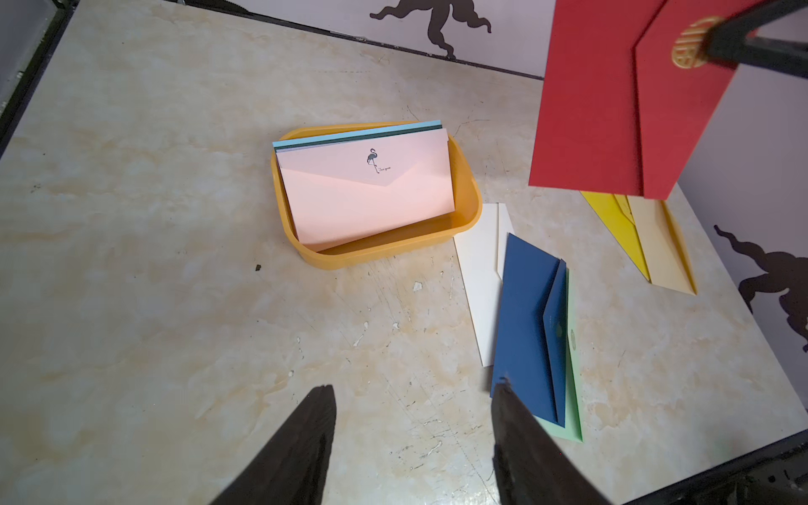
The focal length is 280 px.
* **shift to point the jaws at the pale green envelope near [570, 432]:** 8 in to the right, 11 in down
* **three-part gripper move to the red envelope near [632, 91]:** 6 in to the right, 3 in up, 6 in forward
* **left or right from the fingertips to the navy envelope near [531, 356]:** right
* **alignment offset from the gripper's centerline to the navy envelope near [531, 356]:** 6 in to the right, 8 in down
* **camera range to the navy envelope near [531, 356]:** 14 in
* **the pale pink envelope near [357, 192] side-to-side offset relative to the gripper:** 2 in to the left
